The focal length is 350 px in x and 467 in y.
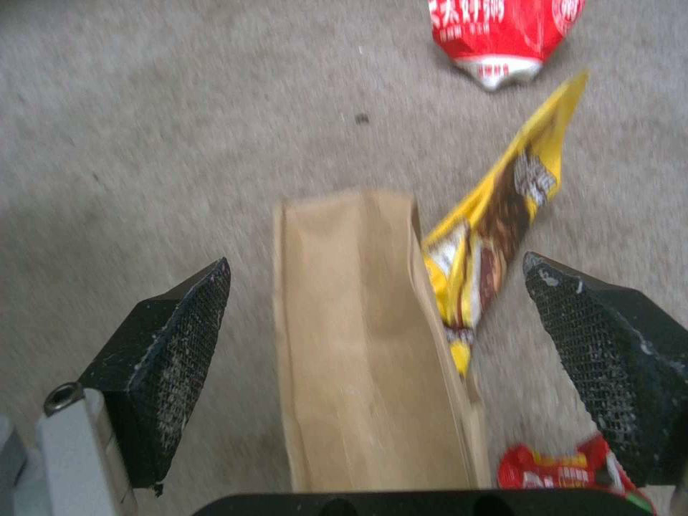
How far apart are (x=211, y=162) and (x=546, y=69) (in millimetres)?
335

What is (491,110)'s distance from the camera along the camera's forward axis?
32.2 cm

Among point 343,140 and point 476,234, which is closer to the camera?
point 476,234

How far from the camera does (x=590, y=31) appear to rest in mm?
391

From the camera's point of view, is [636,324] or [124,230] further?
[124,230]

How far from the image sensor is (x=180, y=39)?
1.280 feet

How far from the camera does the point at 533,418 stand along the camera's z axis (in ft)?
0.617

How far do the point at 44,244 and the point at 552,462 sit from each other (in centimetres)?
33.6

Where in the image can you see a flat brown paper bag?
(358,343)

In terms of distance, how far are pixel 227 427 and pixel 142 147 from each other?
21.1 cm

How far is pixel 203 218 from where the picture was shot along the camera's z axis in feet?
0.849

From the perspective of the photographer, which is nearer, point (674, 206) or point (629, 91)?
point (674, 206)

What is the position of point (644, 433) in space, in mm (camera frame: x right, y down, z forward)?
(65, 28, 74)

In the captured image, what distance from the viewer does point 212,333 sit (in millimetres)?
112

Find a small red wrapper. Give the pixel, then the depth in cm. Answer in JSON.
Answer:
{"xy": [567, 465], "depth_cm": 16.3}

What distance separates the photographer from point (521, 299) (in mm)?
223

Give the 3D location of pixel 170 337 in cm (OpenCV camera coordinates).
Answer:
(-4.4, 1.5, 8.8)

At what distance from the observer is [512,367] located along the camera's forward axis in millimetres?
202

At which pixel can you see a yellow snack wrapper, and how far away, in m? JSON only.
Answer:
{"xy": [502, 229], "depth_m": 0.214}

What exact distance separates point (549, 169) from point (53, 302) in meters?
0.341
